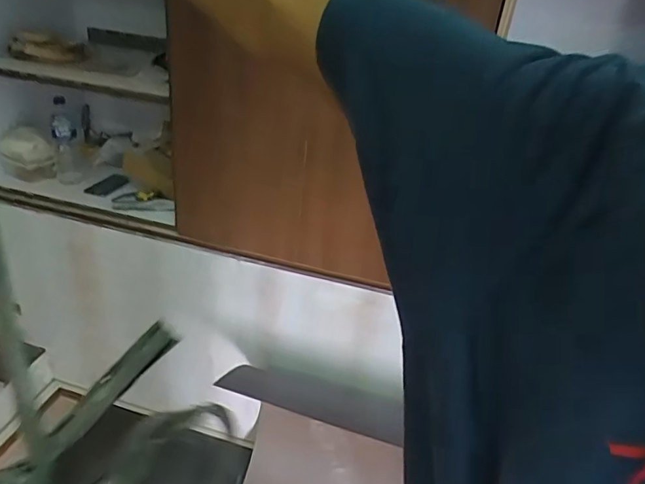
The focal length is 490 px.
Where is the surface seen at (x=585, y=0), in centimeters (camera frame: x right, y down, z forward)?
(44.7, -41.1, 85.2)

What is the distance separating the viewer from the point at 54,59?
1.206m

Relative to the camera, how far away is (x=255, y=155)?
1136 millimetres

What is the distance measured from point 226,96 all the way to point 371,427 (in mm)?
727

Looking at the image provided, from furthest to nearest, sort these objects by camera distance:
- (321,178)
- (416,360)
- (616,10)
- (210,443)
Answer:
(210,443)
(321,178)
(616,10)
(416,360)

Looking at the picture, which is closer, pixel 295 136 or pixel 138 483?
pixel 295 136

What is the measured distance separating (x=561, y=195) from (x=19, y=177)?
5.005ft

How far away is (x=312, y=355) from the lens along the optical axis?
132.3 cm

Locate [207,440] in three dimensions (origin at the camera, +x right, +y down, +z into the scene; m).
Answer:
(-0.350, 0.605, 1.506)

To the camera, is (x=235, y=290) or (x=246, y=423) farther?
(x=246, y=423)

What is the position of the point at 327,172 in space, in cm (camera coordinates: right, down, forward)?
(1.0, -16.1, 113.7)

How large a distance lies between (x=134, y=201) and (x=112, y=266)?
0.639 ft

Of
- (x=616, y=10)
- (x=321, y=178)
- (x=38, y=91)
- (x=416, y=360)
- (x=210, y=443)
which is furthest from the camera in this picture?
(x=210, y=443)

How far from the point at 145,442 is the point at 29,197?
30.90 inches

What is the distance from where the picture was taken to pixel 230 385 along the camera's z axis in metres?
1.053

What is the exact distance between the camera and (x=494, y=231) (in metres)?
0.230

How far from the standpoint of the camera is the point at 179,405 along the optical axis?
57.72 inches

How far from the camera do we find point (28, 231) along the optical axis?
55.84 inches

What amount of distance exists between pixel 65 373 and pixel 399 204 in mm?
1774

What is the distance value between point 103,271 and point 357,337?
0.683m

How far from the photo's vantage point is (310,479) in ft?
4.690

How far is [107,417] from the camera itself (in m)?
1.449

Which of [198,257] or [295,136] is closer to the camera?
[295,136]
